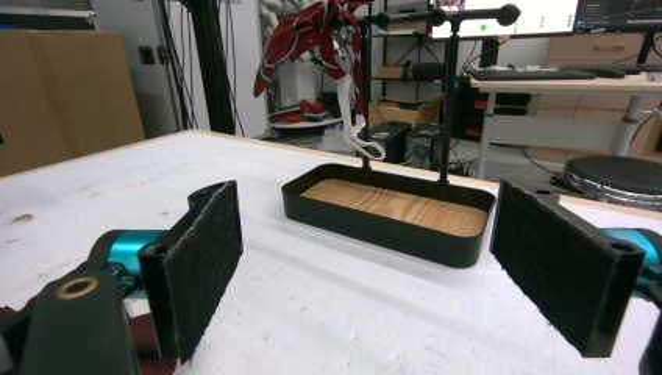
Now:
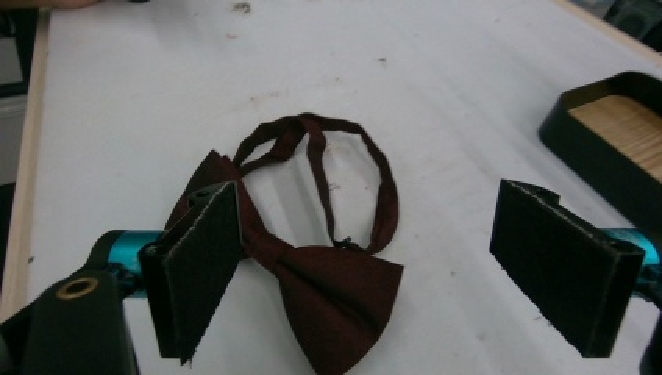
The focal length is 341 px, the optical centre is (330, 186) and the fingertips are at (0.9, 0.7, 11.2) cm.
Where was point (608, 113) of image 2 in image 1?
[322, 189]
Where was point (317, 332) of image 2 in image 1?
out of view
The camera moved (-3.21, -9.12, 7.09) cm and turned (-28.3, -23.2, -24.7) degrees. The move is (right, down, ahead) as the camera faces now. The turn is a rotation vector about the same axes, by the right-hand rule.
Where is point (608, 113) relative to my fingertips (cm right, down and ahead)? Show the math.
In image 1: (322, 189)
Lens distortion: small
Without the rotation = (322, 189) rotated by (28.3, 23.2, 24.7) degrees = (516, 32)
Disparity in x = 516 - 608 = -92 px
Pixels from centre = 516 - 330 = 186 px
Depth = (focal length · move right - pixels from centre · move ahead) / disparity = (341 · (-3.21) - 186 · 7.09) / (-92) = (-1094.61 - 1318.74) / (-92) = -2413.35 / (-92) = 26.2 cm
Right of the camera ≈ 21.6 cm
Down from the camera ≈ -5.7 cm
Offset = (right, down, depth) - fingertips = (21.6, -5.7, 26.2) - (0.9, 0.7, 11.2) = (20.7, -6.4, 15.0) cm
Would the fingertips close on that exact spot? no
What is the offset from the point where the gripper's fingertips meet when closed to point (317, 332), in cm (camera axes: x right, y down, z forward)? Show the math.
In image 1: out of view, so can't triangulate
Estimated depth ≈ 14.3 cm
Right of the camera = (x - centre x) · depth / focal length = (317 - 330) · 14.3 / 341 = -0.5 cm
Down from the camera = (y - centre y) · depth / focal length = (332 - 186) · 14.3 / 341 = 6.1 cm
Offset = (right, down, depth) - fingertips = (-0.5, 6.1, 14.3) - (0.9, 0.7, 11.2) = (-1.4, 5.4, 3.1) cm
Would the fingertips close on that exact spot? no
